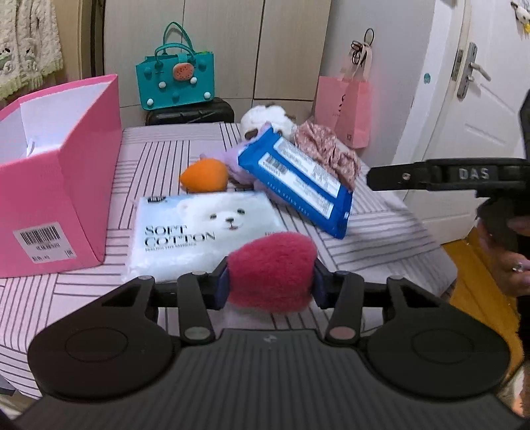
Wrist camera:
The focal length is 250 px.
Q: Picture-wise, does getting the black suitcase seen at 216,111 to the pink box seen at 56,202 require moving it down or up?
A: down
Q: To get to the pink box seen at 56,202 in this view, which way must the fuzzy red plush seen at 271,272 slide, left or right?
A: left
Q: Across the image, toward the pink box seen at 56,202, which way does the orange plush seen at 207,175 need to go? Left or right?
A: left
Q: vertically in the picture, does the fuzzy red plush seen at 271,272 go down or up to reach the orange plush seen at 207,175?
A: up
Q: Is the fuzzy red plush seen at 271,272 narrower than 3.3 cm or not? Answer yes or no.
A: no
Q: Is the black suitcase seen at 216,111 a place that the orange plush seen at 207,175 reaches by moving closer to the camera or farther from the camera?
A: farther
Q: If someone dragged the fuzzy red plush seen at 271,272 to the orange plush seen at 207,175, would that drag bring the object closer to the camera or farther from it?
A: farther
